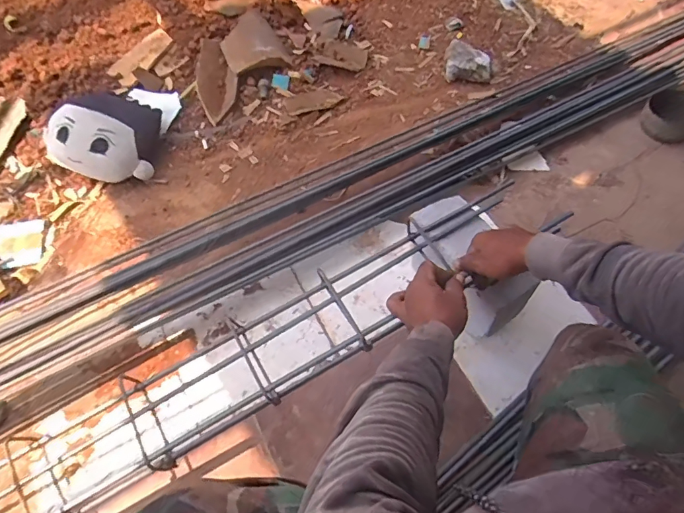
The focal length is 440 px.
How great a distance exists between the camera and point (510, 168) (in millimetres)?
1134

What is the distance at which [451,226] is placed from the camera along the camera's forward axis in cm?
78.3

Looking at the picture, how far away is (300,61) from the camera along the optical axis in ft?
4.19

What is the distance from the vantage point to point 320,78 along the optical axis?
128.1 cm

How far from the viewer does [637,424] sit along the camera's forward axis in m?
0.52

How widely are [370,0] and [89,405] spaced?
1392mm

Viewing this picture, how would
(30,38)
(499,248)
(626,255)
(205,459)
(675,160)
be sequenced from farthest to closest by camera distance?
(30,38) → (675,160) → (205,459) → (499,248) → (626,255)

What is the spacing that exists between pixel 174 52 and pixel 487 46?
95.9 centimetres

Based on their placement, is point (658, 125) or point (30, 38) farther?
point (30, 38)

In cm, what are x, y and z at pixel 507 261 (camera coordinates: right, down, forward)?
(23.1, 0.6, 59.7)

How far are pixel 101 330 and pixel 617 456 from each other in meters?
0.92

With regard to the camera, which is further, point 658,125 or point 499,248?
point 658,125

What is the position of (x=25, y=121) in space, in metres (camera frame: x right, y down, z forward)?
(-0.878, -0.377, 1.244)

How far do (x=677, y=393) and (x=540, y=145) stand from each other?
2.173 ft

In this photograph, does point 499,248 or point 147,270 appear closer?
point 499,248

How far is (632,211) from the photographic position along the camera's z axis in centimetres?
109.9

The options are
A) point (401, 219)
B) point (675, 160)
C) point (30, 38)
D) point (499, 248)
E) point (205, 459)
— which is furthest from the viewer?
point (30, 38)

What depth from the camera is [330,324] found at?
0.93 meters

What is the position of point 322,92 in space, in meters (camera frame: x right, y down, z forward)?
(-0.053, -0.474, 1.251)

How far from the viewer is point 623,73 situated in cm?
135.8

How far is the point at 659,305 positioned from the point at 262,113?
108.0 cm

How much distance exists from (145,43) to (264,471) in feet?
4.04

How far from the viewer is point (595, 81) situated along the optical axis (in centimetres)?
133.0
